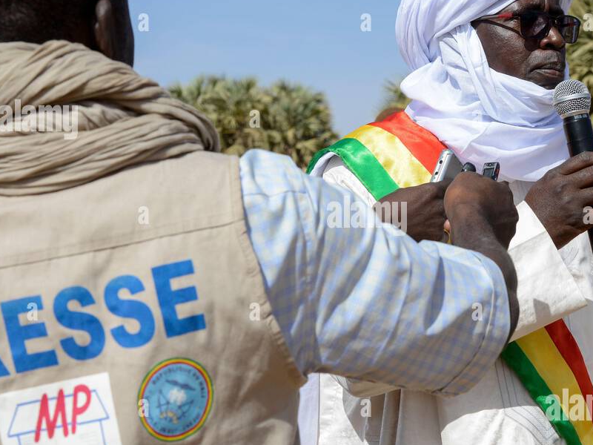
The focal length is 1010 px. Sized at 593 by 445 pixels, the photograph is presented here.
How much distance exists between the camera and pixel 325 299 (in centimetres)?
154

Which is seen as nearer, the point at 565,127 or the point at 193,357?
the point at 193,357

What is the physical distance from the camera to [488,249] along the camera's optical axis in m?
1.74

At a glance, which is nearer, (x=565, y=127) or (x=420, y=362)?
(x=420, y=362)

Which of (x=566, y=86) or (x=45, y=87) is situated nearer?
(x=45, y=87)

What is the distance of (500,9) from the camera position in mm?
2964

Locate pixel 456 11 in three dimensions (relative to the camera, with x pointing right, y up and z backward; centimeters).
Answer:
(47, 62, -299)

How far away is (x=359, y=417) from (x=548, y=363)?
53 centimetres

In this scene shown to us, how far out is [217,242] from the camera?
4.97ft

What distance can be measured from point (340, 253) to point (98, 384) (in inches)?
16.1

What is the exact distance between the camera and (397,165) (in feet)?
9.09

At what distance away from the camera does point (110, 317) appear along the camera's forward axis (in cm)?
151

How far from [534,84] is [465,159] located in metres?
0.31

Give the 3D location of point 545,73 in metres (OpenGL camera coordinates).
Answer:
(0.73, 0.44, -2.92)

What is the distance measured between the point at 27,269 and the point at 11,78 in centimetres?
29

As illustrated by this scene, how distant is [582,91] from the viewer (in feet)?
8.71

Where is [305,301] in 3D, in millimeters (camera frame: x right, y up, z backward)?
(13, -121, -1543)

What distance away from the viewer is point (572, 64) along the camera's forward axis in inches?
763

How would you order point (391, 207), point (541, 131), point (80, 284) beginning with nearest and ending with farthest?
point (80, 284) → point (391, 207) → point (541, 131)

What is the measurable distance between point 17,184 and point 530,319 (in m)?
1.28

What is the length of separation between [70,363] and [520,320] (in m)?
1.18

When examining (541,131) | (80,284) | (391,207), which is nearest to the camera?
(80,284)

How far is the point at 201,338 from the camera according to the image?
59.3 inches
